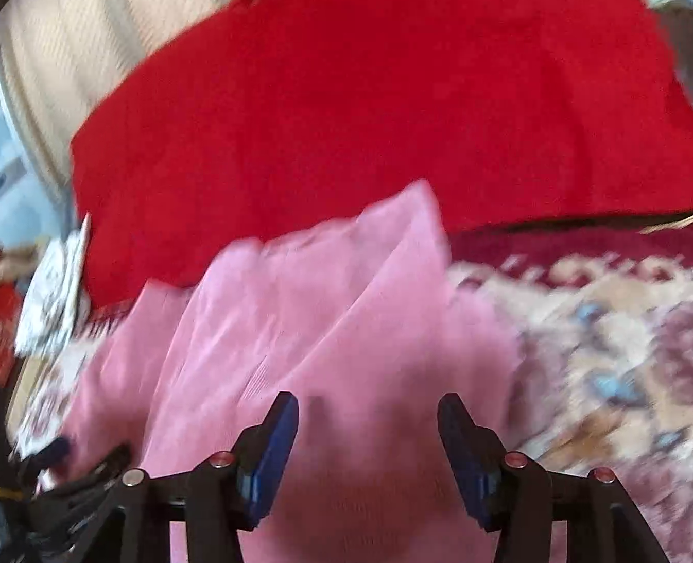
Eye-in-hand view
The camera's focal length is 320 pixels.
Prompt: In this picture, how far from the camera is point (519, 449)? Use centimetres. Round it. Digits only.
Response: 14

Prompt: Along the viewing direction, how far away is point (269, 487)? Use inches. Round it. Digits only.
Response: 3

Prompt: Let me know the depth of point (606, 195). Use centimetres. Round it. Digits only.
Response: 26

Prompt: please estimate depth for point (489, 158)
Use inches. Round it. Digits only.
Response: 12

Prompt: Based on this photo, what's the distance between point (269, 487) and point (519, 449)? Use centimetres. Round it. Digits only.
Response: 14

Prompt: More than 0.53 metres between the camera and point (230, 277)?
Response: no

